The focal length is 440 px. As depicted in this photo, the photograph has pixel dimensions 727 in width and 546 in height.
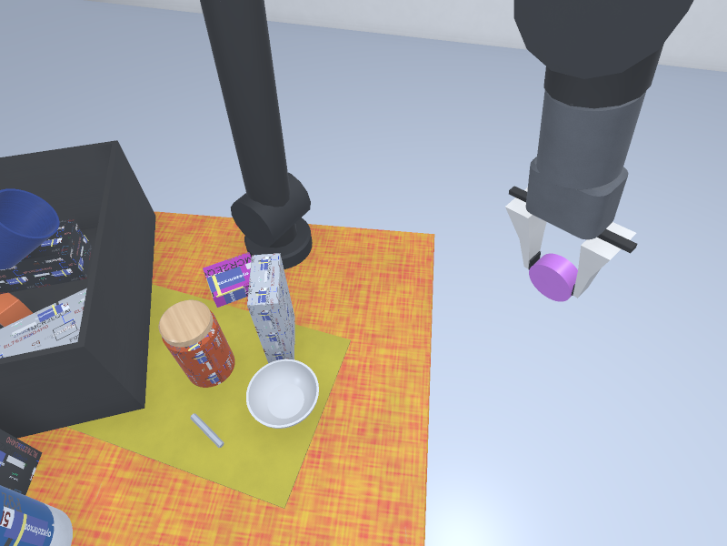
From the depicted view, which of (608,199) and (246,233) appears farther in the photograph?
(246,233)

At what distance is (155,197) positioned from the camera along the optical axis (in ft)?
6.048

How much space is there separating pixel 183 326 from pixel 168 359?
147 millimetres

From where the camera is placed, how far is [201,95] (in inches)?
92.86

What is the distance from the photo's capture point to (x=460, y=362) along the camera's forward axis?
1347 mm

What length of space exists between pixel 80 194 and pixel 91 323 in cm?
37.9

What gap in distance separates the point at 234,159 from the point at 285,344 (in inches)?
62.36

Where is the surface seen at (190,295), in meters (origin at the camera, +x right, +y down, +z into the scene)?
(-0.289, 0.037, 0.740)

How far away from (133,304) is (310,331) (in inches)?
10.35

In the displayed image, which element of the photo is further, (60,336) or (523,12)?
(60,336)

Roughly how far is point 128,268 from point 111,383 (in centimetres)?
18.6

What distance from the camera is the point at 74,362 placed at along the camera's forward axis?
0.502m

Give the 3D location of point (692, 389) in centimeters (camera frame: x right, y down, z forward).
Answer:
(95.1, 33.8, 128.4)

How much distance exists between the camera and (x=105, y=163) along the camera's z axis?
749 mm

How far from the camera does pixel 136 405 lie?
0.606 meters

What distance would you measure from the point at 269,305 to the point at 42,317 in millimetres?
399

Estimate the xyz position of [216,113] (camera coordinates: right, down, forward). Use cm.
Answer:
(-74.3, -80.7, 224.4)

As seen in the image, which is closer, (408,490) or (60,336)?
(408,490)

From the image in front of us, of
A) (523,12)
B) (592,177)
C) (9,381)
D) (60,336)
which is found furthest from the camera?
(60,336)

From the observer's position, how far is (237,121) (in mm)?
575

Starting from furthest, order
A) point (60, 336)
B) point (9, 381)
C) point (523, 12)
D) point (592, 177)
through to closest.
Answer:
point (60, 336), point (9, 381), point (592, 177), point (523, 12)

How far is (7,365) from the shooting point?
47.7 centimetres

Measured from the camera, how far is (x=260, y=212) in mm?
678
